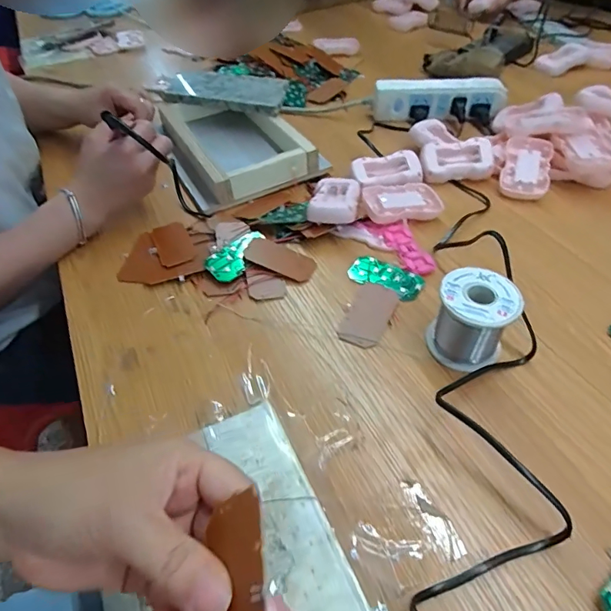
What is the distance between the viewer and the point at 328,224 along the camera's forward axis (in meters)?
0.487

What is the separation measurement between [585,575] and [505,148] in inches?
18.77

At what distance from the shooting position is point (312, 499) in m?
0.304

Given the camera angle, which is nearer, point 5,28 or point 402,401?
point 402,401

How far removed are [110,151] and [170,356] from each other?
0.236 m

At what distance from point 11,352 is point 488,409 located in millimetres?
592

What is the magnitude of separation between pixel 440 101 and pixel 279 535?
634 millimetres

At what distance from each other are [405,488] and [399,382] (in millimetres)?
86

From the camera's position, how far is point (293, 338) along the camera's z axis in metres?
0.404

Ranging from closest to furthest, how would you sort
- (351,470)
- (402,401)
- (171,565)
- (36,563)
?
(171,565) < (36,563) < (351,470) < (402,401)

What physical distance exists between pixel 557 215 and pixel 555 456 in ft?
1.015

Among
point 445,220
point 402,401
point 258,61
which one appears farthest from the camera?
point 258,61

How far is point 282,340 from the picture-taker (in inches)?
15.92

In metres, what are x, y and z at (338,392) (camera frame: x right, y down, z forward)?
(0.027, 0.071, 0.362)

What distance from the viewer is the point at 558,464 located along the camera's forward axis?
326 mm

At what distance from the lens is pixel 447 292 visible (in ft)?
1.160

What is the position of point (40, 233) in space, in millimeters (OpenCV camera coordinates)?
(-279, -76, 470)

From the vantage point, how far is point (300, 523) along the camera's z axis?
11.55 inches

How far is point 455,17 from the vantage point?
3.495 ft

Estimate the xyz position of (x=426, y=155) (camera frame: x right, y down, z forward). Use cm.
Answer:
(15.1, -18.7, 55.9)

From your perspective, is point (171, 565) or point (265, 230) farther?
point (265, 230)

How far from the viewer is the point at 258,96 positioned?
0.641 m

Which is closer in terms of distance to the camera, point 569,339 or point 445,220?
point 569,339
